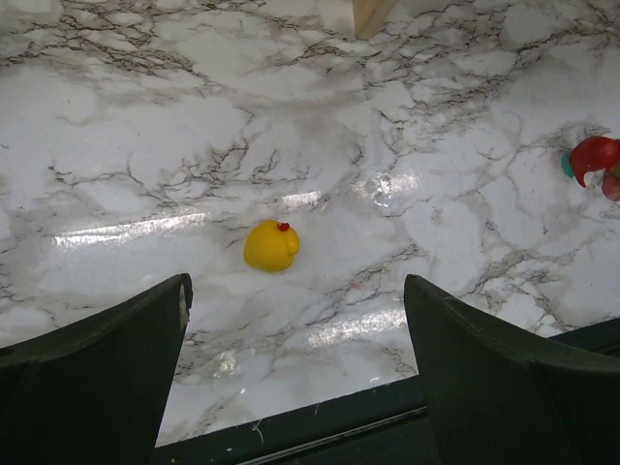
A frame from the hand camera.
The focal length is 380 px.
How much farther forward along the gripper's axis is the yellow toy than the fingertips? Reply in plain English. 8.4 cm ahead.
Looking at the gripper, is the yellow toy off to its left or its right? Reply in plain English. Left, judging by the image.
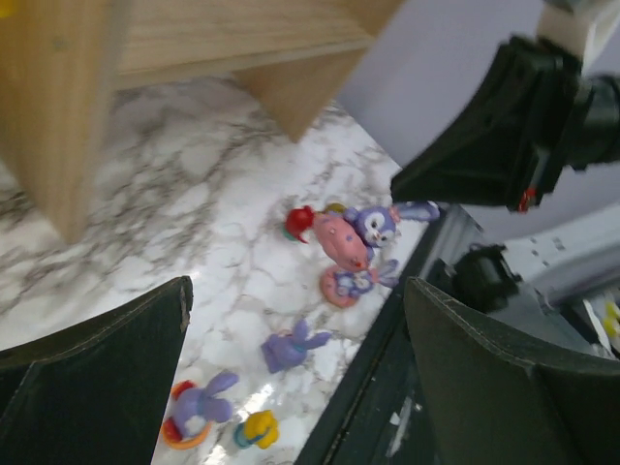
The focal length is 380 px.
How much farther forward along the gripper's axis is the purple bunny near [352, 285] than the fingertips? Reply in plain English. 19.9 cm ahead.
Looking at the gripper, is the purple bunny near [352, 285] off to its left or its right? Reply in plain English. Right, judging by the image.
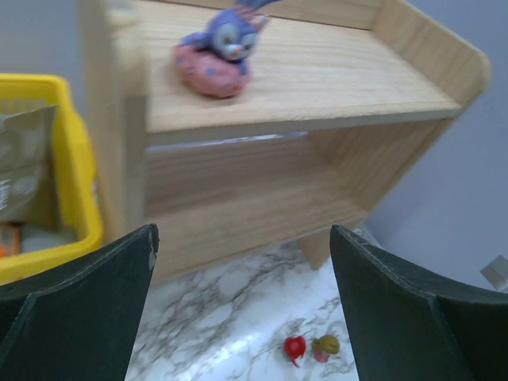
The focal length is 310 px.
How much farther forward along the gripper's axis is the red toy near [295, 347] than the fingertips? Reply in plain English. 5.2 cm ahead.
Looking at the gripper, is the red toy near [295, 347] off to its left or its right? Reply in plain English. Right, judging by the image.
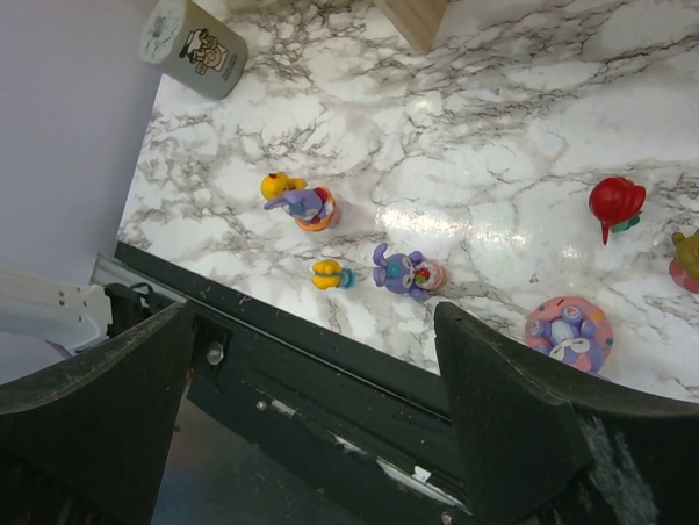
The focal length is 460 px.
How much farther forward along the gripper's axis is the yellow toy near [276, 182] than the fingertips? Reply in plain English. 31.4 cm ahead.
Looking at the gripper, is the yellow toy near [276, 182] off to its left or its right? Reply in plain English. Left, judging by the image.
